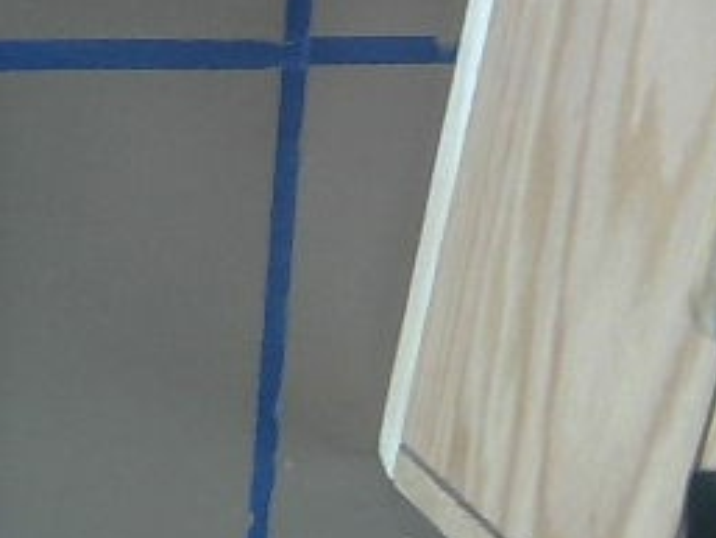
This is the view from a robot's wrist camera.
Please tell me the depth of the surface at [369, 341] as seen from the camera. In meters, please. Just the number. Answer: 0.469
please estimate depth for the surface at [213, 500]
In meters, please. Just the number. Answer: 0.462
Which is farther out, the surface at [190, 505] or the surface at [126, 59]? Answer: surface at [190, 505]
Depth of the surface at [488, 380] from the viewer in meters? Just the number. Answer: 0.432
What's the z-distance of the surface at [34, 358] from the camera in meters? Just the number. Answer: 0.414
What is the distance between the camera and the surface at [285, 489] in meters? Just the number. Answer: 0.474
